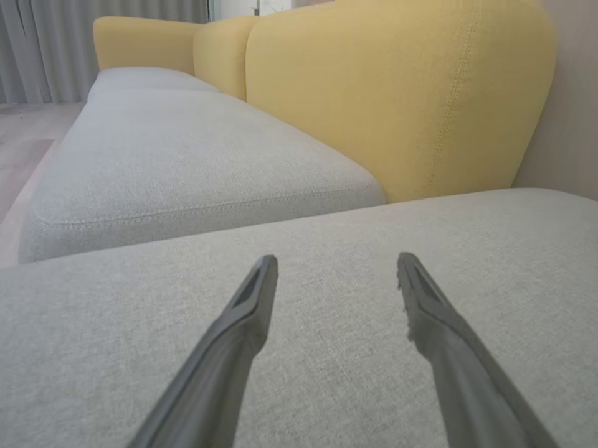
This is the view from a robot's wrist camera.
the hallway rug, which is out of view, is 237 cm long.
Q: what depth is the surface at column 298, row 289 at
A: 21.2 centimetres
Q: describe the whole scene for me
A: two dark gripper fingers point forward over a light grey cushioned seat. rounded yellow backrests run along the right side and into the background. there's a grey curtain and a bit of pale floor at the far left.
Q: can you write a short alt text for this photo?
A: a gripper's two dark fingers reach out over a light grey and yellow sofa.
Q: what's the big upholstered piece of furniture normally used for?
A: sitting or lounging on
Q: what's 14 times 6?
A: 84
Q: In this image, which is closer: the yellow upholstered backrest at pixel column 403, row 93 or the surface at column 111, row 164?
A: The surface at column 111, row 164
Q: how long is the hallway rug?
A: 237 cm
